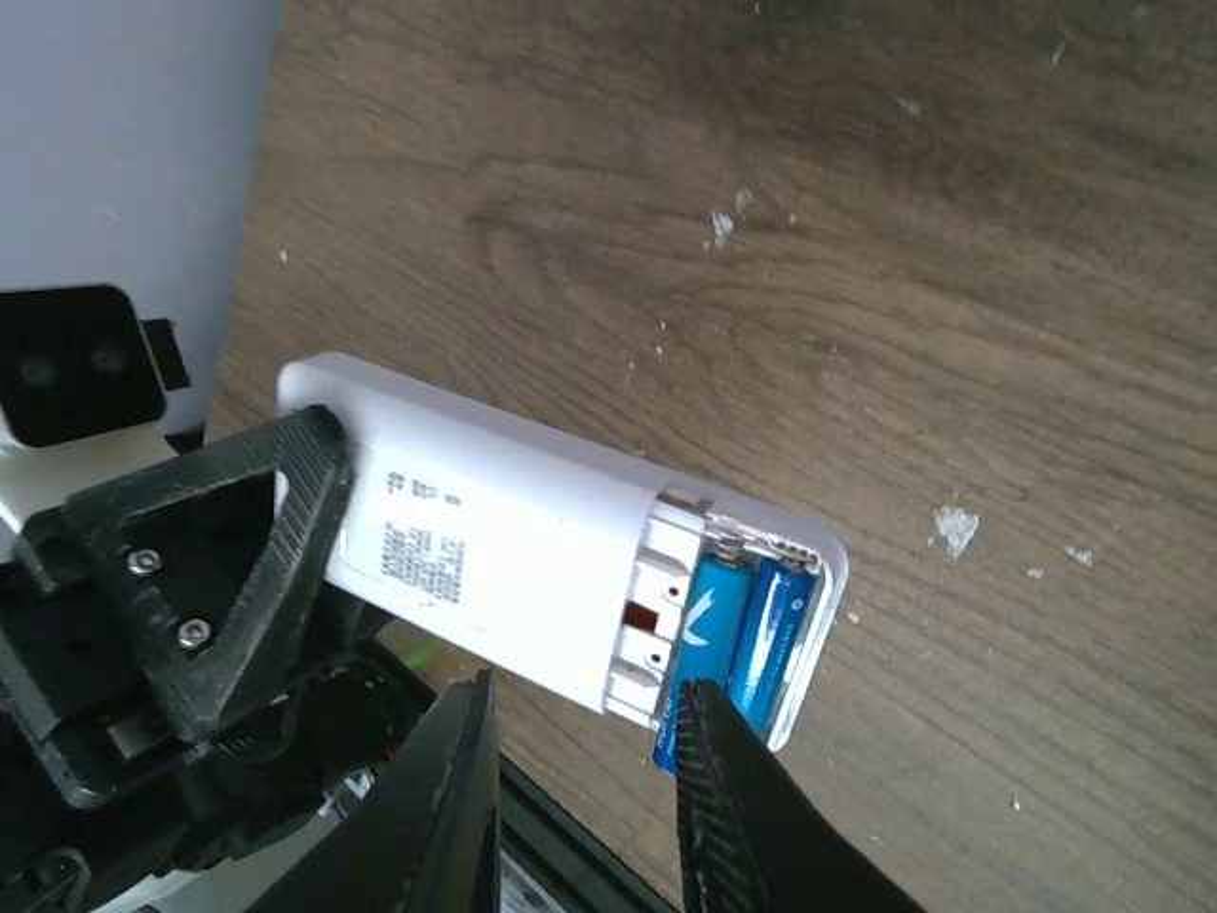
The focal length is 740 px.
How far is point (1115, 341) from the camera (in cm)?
25.9
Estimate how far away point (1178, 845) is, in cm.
26.8
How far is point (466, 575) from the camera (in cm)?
15.5
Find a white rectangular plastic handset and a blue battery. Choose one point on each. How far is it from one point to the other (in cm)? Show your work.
White rectangular plastic handset: pixel (542, 550), depth ≈ 14.5 cm
Blue battery: pixel (725, 579), depth ≈ 13.6 cm
Offset across the image ≈ 3.4 cm
Depth offset = 14.5 - 13.6 = 0.9 cm
Total distance = √(offset across the image² + depth offset²) = √(3.4² + 0.9²) = 3.5 cm
